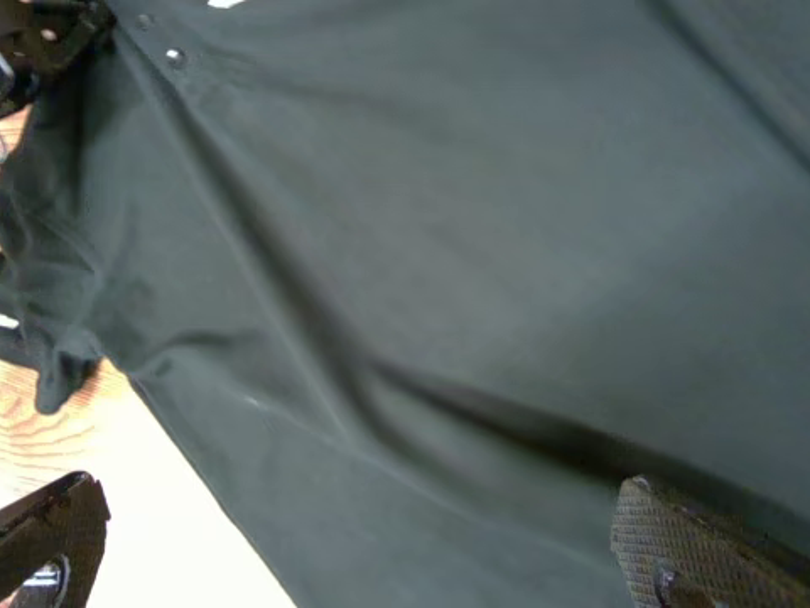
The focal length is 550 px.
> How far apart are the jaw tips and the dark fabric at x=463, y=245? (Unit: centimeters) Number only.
18.4
